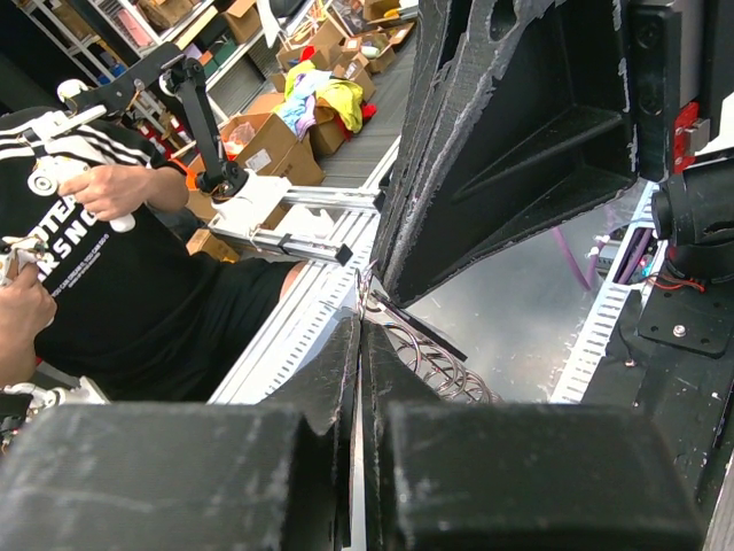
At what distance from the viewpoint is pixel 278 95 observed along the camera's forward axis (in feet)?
9.738

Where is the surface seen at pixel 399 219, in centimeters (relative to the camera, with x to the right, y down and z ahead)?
(0.9, -1.6, 12.9)

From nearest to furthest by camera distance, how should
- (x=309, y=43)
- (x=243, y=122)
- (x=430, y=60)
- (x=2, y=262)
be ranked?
(x=430, y=60)
(x=2, y=262)
(x=243, y=122)
(x=309, y=43)

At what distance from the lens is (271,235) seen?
83.6 centimetres

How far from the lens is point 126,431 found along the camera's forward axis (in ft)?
0.109

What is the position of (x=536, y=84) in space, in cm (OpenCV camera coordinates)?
(4.4, -5.1, 11.8)

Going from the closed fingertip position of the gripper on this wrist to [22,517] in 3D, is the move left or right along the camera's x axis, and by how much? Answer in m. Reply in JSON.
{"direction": "left", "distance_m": 0.020}

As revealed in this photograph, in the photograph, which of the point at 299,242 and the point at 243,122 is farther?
the point at 243,122

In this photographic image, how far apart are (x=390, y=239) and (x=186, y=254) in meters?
0.865

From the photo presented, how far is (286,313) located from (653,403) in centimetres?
51.3

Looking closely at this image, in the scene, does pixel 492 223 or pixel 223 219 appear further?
pixel 223 219

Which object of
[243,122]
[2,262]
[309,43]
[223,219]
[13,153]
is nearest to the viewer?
[2,262]

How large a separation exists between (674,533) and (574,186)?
0.404 feet

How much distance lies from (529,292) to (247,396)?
423 millimetres

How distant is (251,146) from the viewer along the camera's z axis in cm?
219.4

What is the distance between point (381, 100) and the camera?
279.3 centimetres

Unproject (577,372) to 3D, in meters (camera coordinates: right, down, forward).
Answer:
(0.206, 0.096, 0.441)

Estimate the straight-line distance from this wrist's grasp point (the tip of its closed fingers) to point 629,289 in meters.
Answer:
0.418

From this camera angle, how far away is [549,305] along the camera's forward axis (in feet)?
1.635

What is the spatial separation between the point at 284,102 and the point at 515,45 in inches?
106.72

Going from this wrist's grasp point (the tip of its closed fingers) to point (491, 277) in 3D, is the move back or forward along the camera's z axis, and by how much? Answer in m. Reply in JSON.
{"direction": "forward", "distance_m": 0.412}

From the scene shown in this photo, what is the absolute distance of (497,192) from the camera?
13.1cm

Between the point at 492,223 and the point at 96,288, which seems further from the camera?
the point at 96,288

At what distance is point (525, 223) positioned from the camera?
137 millimetres

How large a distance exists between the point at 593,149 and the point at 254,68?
4.019 metres

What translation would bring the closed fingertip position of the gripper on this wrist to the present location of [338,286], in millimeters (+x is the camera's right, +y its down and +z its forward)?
(-43, 0, 549)

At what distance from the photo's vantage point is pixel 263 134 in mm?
2235
